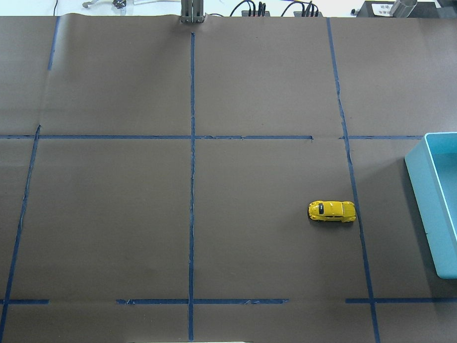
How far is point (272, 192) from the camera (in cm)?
85.0
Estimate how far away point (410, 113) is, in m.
0.931
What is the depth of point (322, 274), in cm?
78.4
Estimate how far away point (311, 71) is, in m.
0.975
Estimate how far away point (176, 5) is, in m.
1.185
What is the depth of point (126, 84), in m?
0.950
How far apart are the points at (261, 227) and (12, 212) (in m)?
0.590
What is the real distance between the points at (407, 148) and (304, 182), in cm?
28.6
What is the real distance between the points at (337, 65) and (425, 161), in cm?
36.2
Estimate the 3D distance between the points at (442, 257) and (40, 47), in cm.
115.1
